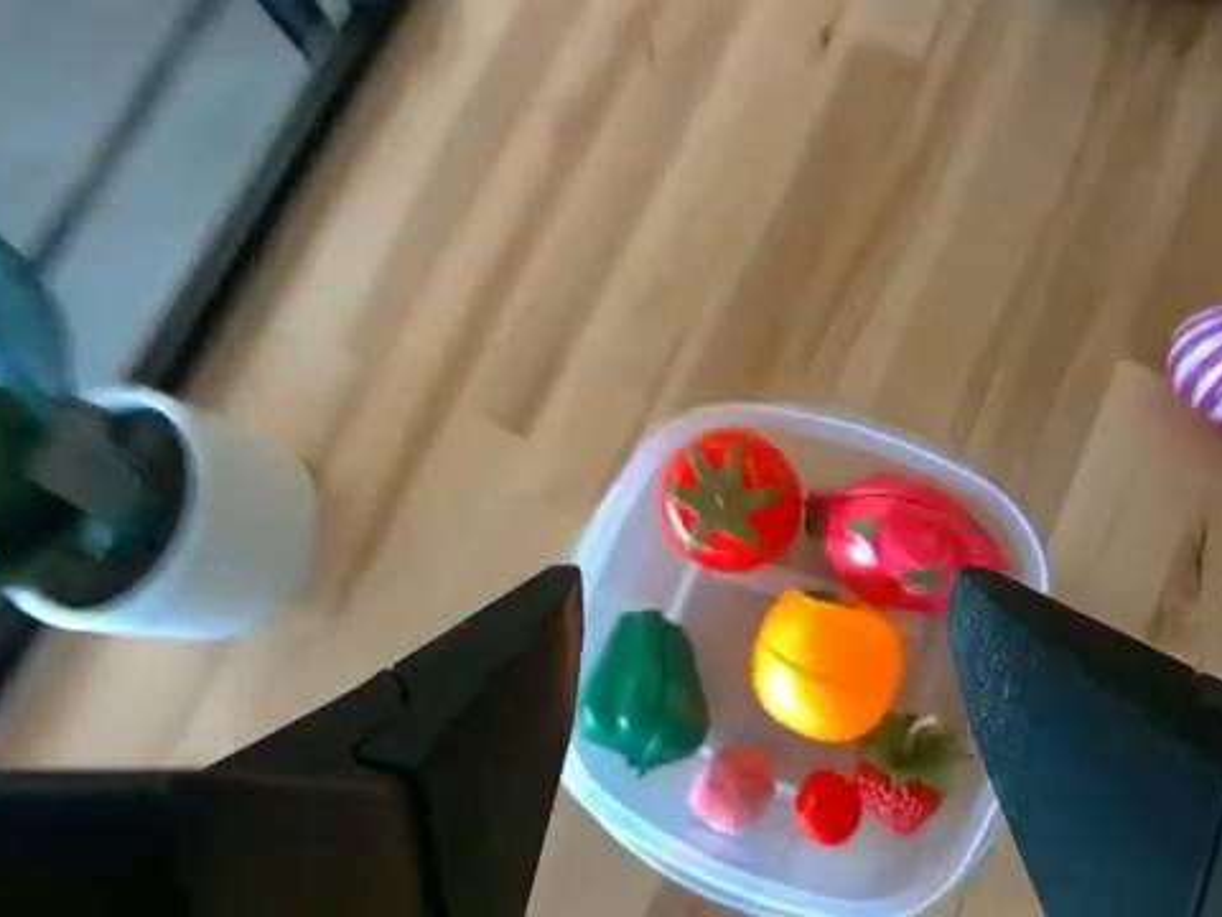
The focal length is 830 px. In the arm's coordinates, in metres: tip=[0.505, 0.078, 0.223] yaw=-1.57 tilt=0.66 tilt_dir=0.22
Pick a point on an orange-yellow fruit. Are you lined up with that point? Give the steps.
Orange-yellow fruit: at (828, 653)
Spot straight below the gripper: (830, 672)
Offset right in the image ≈ 0.000 m
Offset up in the image ≈ 0.006 m
Image right, in the arm's axes = (cos(yaw), sin(yaw)) = (cos(-1.57), sin(-1.57)) = (0.001, -1.000)
Image up, in the arm's axes = (-sin(yaw), cos(yaw)) = (1.000, 0.001)
Move = offset right × image right + offset up × image up = 0.000 × (0.001, -1.000) + 0.006 × (1.000, 0.001) = (0.006, 0.000) m
Goal = tip + move = (0.505, 0.078) + (0.006, 0.000) = (0.511, 0.078) m
Length of the move = √(0.006² + 0.000²) = 0.006 m
Lined up (within 0.02 m)? 0.006 < 0.02, so yes
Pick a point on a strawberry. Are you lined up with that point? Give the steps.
Strawberry: at (905, 775)
Spot straight below the gripper: (830, 672)
Offset right in the image ≈ 0.023 m
Offset up in the image ≈ -0.033 m
Image right, in the arm's axes = (cos(yaw), sin(yaw)) = (cos(-1.57), sin(-1.57)) = (0.001, -1.000)
Image up, in the arm's axes = (-sin(yaw), cos(yaw)) = (1.000, 0.001)
Move = offset right × image right + offset up × image up = 0.023 × (0.001, -1.000) + (-0.033) × (1.000, 0.001) = (-0.033, -0.023) m
Goal = tip + move = (0.505, 0.078) + (-0.033, -0.023) = (0.472, 0.055) m
Length of the move = √((-0.033)² + (-0.023)²) = 0.040 m
Lined up (within 0.02 m)? 0.040 ≥ 0.02, so no
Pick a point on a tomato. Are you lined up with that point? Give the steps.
Tomato: at (729, 492)
Spot straight below the gripper: (830, 672)
Offset right in the image ≈ -0.033 m
Offset up in the image ≈ 0.062 m
Image right, in the arm's axes = (cos(yaw), sin(yaw)) = (cos(-1.57), sin(-1.57)) = (0.001, -1.000)
Image up, in the arm's axes = (-sin(yaw), cos(yaw)) = (1.000, 0.001)
Move = offset right × image right + offset up × image up = -0.033 × (0.001, -1.000) + 0.062 × (1.000, 0.001) = (0.062, 0.033) m
Goal = tip + move = (0.505, 0.078) + (0.062, 0.033) = (0.567, 0.111) m
Length of the move = √(0.062² + 0.033²) = 0.070 m
Lined up (within 0.02 m)? 0.070 ≥ 0.02, so no
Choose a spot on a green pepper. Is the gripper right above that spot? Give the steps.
Green pepper: at (645, 689)
Spot straight below the gripper: (830, 672)
Offset right in the image ≈ -0.065 m
Offset up in the image ≈ -0.004 m
Image right, in the arm's axes = (cos(yaw), sin(yaw)) = (cos(-1.57), sin(-1.57)) = (0.001, -1.000)
Image up, in the arm's axes = (-sin(yaw), cos(yaw)) = (1.000, 0.001)
Move = offset right × image right + offset up × image up = -0.065 × (0.001, -1.000) + (-0.004) × (1.000, 0.001) = (-0.004, 0.065) m
Goal = tip + move = (0.505, 0.078) + (-0.004, 0.065) = (0.501, 0.143) m
Length of the move = √((-0.004)² + 0.065²) = 0.065 m
Lined up (within 0.02 m)? 0.065 ≥ 0.02, so no
